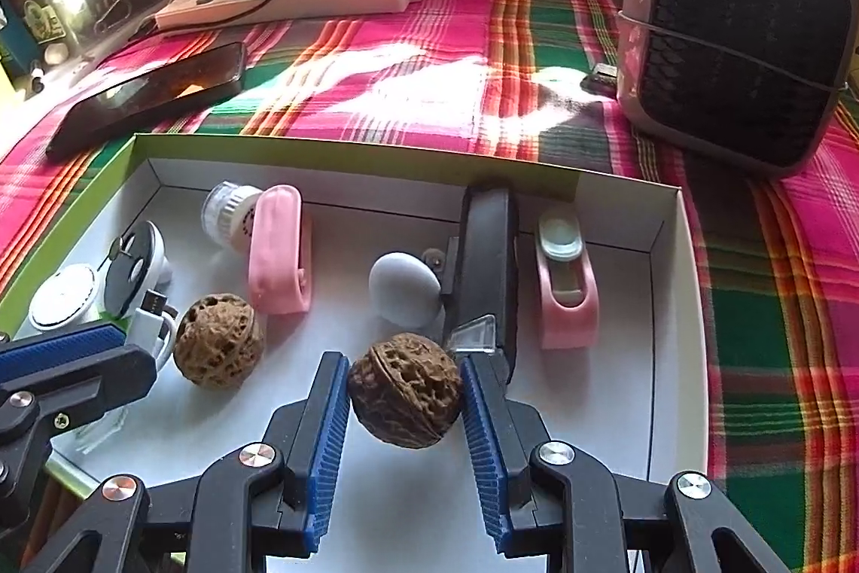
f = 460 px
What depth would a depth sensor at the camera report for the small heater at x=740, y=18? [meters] 0.138m
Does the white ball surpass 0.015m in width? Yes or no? yes
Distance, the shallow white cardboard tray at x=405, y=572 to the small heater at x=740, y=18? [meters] 0.237m
